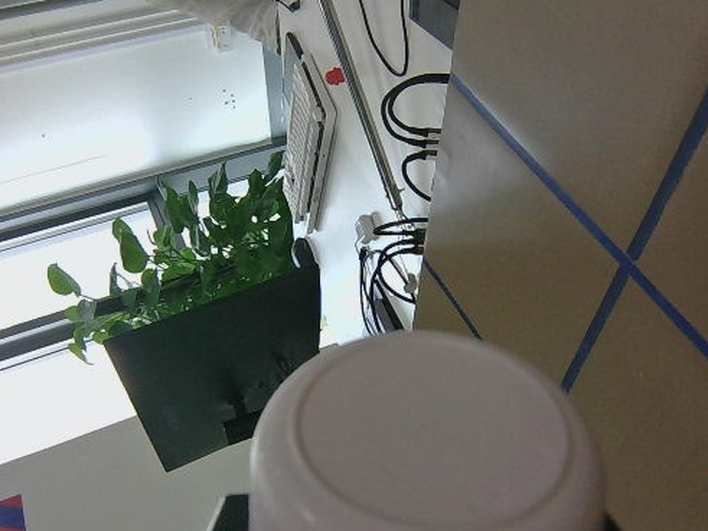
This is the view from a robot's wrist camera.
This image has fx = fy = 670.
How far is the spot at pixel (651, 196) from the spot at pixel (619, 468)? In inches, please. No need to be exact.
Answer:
9 inches.
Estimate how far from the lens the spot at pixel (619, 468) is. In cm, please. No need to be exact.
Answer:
53 centimeters.
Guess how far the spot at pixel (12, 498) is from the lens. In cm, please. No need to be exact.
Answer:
241 centimeters.
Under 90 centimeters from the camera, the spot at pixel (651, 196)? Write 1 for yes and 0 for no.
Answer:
1
